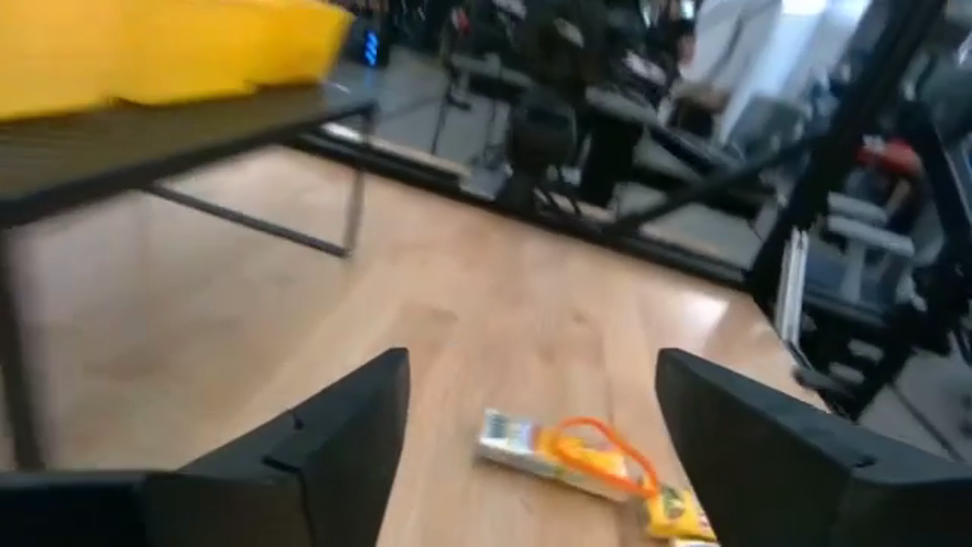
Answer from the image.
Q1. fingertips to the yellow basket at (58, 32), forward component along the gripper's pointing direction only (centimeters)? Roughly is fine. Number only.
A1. 11

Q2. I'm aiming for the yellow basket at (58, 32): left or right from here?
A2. left

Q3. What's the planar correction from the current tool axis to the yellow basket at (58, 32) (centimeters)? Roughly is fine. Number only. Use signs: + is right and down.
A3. -17, -8

